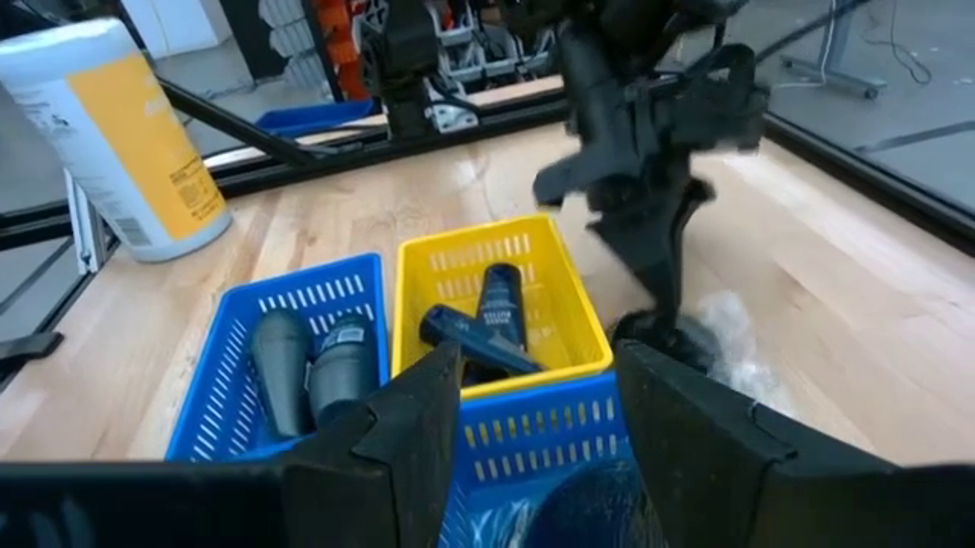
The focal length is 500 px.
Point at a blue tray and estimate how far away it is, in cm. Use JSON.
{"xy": [332, 289], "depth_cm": 35.7}
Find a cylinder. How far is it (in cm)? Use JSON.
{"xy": [76, 73], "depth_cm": 40.6}
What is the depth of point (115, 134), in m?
0.44
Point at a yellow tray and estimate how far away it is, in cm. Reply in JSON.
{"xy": [445, 259], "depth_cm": 36.3}
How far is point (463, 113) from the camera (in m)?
0.63
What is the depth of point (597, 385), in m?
0.23
